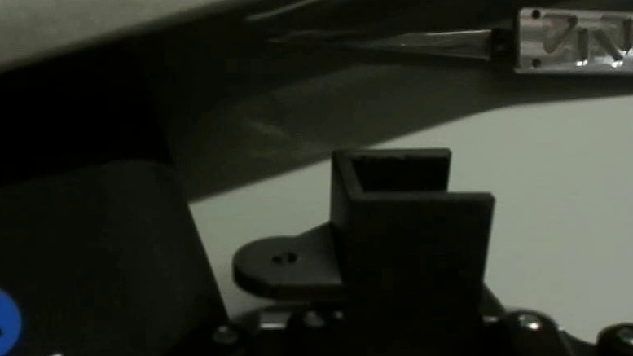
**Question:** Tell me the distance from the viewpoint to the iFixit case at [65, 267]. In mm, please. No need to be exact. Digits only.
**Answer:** 160

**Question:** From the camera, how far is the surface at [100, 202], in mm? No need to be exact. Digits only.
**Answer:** 163

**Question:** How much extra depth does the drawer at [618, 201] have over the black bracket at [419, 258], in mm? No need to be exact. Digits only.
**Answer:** 88

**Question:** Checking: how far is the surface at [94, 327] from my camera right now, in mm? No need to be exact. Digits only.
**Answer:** 163

